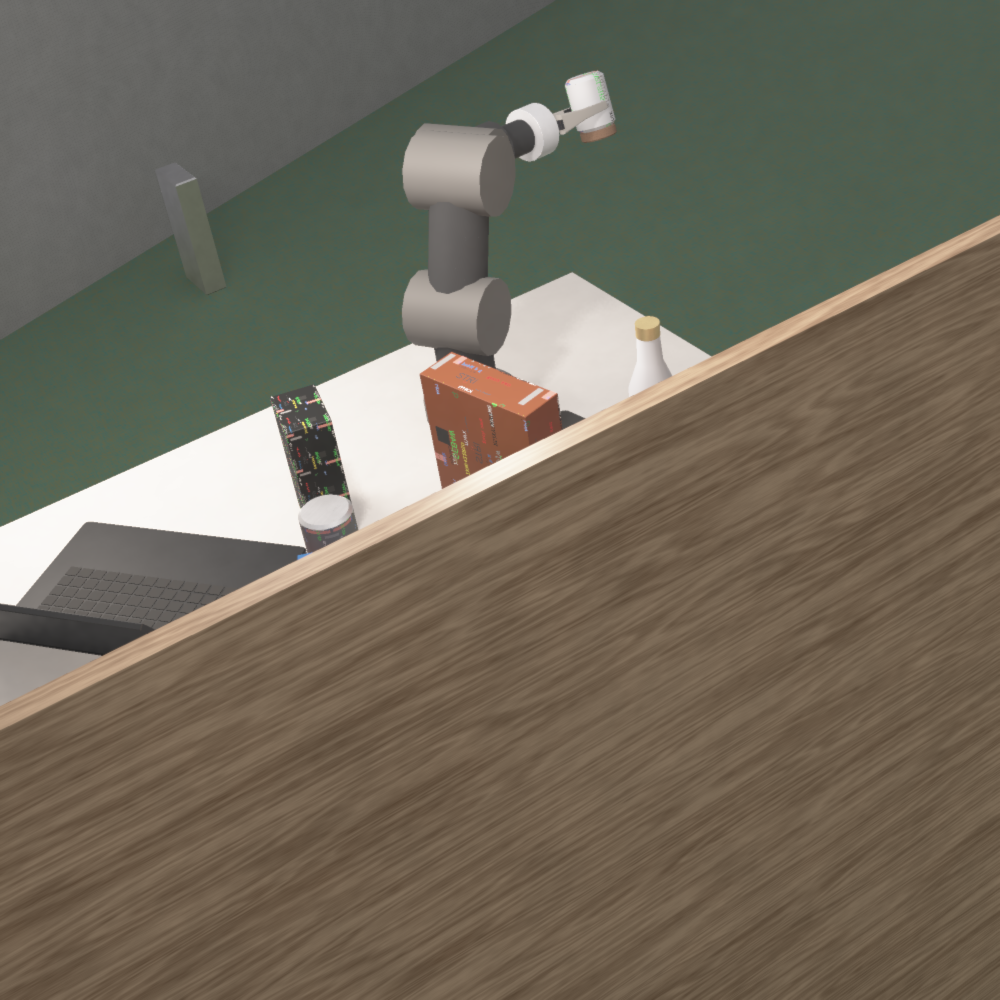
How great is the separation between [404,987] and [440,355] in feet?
3.354

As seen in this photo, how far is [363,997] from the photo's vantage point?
1.180 meters

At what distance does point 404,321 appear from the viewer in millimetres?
2015

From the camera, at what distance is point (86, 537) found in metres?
1.994

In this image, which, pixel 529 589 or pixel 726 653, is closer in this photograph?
pixel 529 589

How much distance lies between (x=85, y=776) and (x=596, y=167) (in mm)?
4033

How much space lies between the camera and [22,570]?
1.975 meters

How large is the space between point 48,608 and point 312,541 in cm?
36.8

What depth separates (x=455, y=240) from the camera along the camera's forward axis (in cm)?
196.1

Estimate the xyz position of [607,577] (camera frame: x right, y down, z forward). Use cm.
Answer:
(7.9, 5.7, 110.9)

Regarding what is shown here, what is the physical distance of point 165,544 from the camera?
1.959 metres

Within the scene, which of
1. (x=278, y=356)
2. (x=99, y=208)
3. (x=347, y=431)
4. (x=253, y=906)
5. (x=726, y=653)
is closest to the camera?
(x=253, y=906)

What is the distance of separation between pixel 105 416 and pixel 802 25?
2.985 meters

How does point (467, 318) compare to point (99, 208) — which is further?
point (99, 208)

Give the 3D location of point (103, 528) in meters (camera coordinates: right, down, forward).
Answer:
(-0.527, 0.038, 2.005)

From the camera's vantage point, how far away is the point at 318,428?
184.3 centimetres

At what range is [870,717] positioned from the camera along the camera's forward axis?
1404 mm

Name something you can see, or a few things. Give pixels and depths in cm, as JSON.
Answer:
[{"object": "laptop", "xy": [132, 585], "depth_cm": 189.8}, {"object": "box", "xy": [309, 444], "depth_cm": 185.1}]
